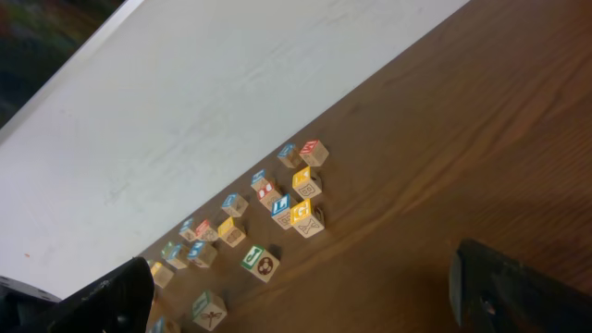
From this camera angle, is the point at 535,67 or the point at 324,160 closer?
the point at 535,67

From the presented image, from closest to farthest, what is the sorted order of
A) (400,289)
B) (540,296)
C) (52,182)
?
(540,296) < (400,289) < (52,182)

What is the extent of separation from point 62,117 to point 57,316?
64.0 cm

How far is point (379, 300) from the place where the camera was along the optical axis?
25.3 cm

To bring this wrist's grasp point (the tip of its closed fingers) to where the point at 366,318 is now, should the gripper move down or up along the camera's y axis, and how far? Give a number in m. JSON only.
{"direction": "down", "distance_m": 0.093}

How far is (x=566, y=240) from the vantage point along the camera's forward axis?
0.653ft

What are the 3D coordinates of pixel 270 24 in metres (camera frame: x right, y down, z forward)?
(-0.039, -0.244, 0.518)

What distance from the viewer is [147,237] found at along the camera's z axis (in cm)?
71.0

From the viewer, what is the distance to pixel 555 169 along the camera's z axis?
236 millimetres

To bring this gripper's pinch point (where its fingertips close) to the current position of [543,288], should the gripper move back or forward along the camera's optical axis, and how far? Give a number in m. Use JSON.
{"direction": "back", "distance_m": 0.032}

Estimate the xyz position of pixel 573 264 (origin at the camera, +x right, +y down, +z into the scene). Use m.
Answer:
(0.177, 0.063, 0.189)

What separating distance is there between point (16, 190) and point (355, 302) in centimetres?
72.9

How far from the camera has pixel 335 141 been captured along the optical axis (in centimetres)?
49.2

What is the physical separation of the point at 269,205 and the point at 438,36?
41.1cm

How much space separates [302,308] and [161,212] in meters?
0.49

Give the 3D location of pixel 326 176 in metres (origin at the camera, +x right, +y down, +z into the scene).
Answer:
(0.048, 0.016, 0.437)

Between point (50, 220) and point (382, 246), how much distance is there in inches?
28.80

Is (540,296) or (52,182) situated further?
(52,182)

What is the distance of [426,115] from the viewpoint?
38.9 centimetres

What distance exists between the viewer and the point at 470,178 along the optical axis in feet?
0.92

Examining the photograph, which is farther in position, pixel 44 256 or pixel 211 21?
pixel 44 256

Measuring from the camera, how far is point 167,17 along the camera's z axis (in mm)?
497

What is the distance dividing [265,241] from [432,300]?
24.1 centimetres

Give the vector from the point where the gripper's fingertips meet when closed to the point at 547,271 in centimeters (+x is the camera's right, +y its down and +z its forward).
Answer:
(16.6, 3.5, 9.9)

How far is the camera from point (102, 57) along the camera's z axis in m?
0.52

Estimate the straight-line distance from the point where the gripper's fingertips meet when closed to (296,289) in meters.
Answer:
0.25

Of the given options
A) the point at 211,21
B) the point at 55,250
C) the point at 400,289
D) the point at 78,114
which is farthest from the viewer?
the point at 55,250
